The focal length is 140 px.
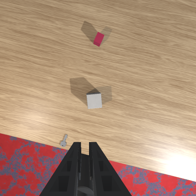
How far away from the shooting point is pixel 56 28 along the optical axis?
42.3cm

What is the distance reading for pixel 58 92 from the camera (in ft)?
1.465

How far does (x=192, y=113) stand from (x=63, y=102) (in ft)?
1.431

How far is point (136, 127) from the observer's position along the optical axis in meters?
0.481

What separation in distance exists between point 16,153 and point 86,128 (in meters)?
1.057

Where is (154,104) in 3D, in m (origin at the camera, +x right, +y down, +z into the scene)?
(0.186, 0.023, 0.476)

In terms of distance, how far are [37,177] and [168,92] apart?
1308 mm

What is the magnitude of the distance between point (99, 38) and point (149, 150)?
0.407 m

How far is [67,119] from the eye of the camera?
0.459 meters

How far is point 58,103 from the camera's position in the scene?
45.1 centimetres

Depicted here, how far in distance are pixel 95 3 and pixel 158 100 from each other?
0.372 m

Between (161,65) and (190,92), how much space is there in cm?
13.4

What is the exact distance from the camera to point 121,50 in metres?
0.447

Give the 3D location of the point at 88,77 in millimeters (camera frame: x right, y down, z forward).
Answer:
(-31, -70, 448)

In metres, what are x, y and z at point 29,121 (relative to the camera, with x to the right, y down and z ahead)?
(-0.237, 0.081, 0.450)

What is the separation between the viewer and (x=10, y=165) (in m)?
1.170

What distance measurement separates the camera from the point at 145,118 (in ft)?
1.574

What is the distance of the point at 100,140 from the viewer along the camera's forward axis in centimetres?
47.7
